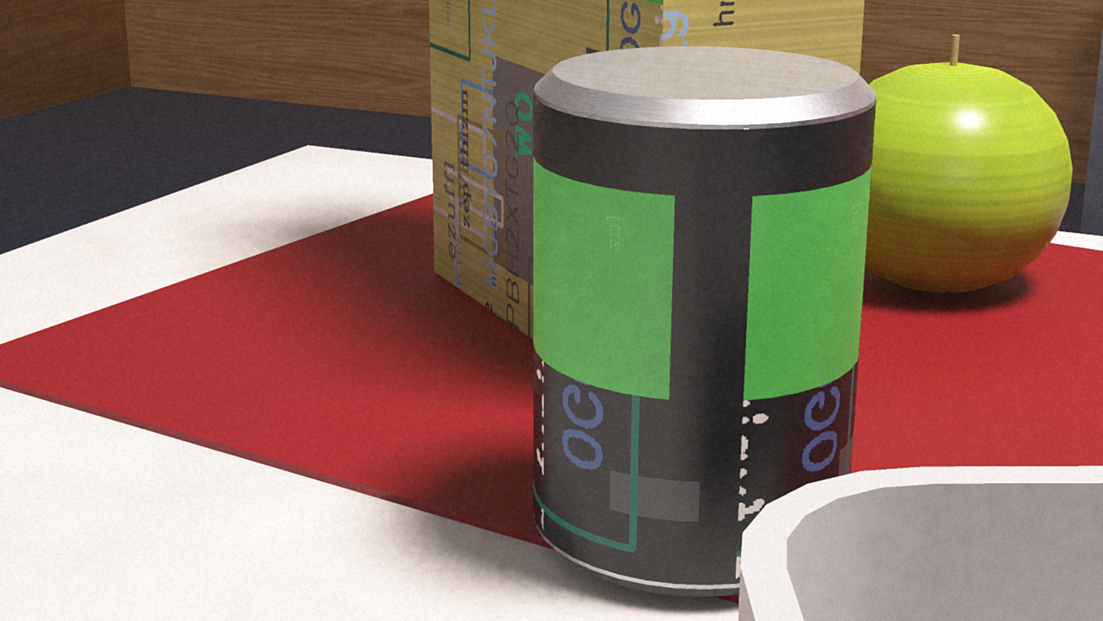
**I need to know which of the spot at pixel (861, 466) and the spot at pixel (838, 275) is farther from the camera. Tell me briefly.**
The spot at pixel (861, 466) is more distant.

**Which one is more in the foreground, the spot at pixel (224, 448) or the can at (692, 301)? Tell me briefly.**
The can at (692, 301) sits closer.

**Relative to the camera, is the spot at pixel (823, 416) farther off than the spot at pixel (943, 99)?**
Nope.

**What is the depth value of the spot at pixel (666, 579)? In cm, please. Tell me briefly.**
Close to 34.9 cm.

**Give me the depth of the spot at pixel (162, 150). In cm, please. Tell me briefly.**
418.0 cm or so.

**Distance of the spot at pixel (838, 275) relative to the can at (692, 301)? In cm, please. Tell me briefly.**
About 3.4 cm, straight-line.

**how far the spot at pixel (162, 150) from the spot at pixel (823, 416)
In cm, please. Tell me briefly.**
Around 400.2 cm.

